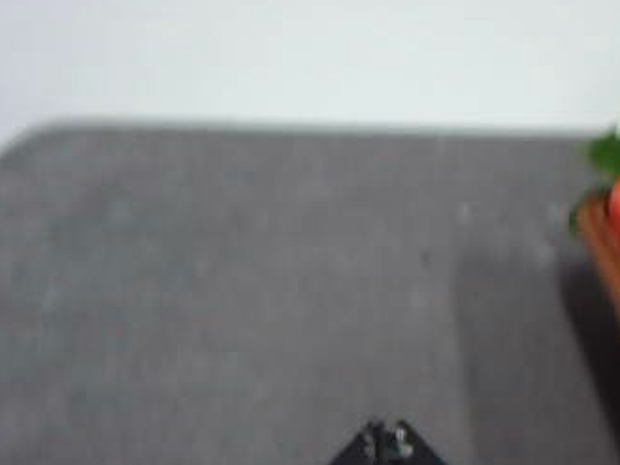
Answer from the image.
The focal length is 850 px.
Of the spot at <554, 198> and the spot at <313, 275>, the one with the larger depth is the spot at <554, 198>.
Comparing the spot at <568, 125> and the spot at <157, 296>, the smaller distance from the camera belongs to the spot at <157, 296>.
From the viewpoint of this photo, the spot at <494, 66> is 73cm away.
The real-world distance between the spot at <568, 125> and the spot at <176, 48> is approximately 34cm.
Measured from the camera, the spot at <176, 48> is 74cm away.
Along the camera's viewing axis, the spot at <353, 74> is 74cm out.
